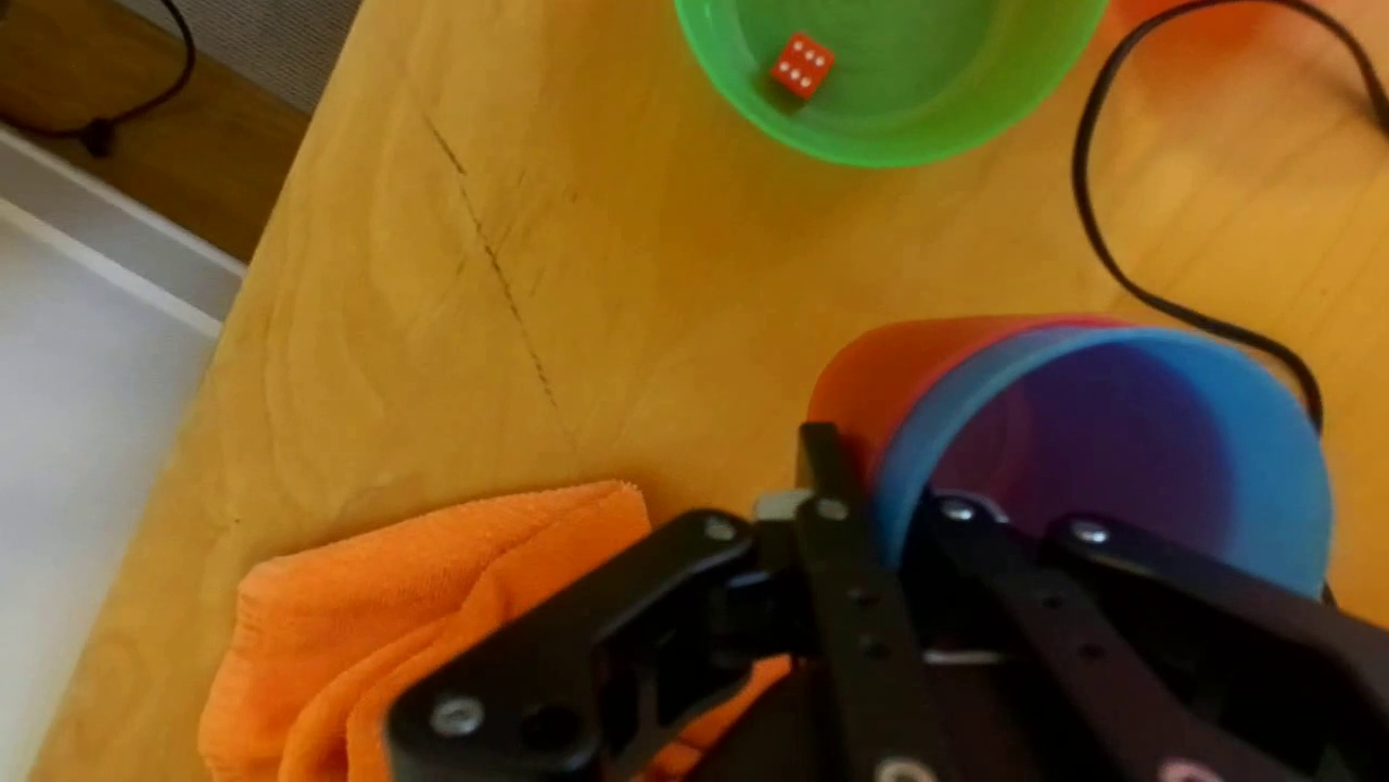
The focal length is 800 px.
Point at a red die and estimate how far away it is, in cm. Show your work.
Position in the image: (803, 63)
Opposite edges: (787, 87), (817, 43)
Apparent size = sqrt((817 - 787)^2 + (87 - 43)^2) = 53 px
Real size: about 1.6 cm
Distance from the camera = focal length * real size / apparent size = 800 * 1.6 / 53 = 24.2 cm
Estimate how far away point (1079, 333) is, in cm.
13.4
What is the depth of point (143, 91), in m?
1.03
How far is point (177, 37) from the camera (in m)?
1.01
